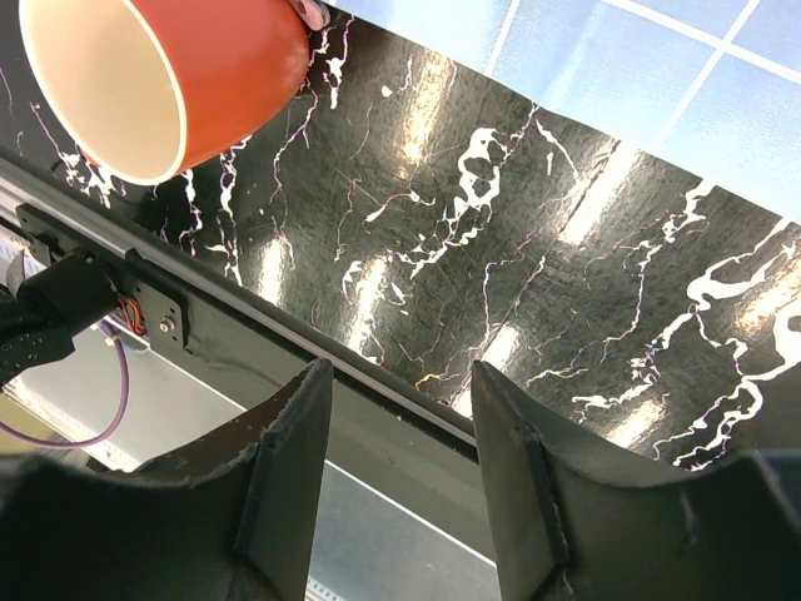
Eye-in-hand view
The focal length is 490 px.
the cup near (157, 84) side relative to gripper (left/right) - left
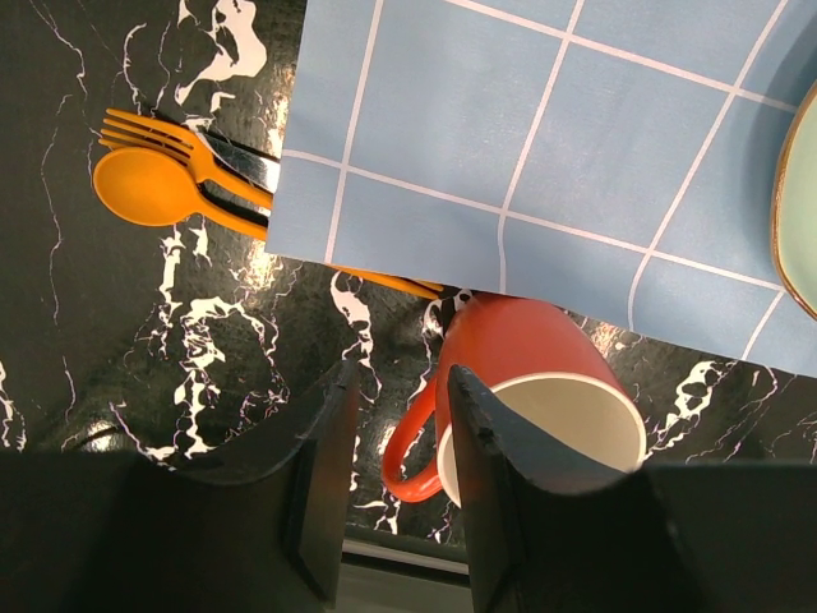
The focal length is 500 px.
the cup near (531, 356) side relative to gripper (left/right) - right
